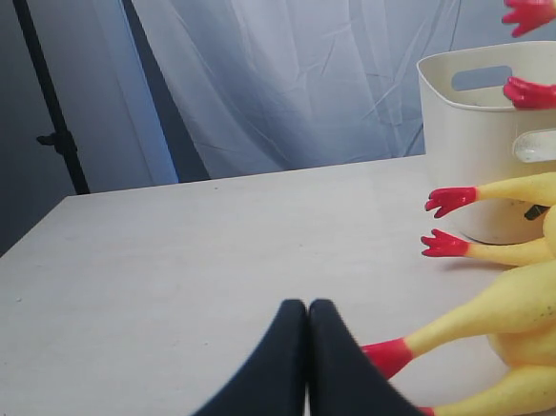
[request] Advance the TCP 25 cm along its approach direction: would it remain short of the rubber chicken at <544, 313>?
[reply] no
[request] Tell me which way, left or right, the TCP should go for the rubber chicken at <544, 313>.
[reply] right
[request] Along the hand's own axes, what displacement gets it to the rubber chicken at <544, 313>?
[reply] 13.9 cm to the right, then 8.4 cm down, then 13.7 cm forward
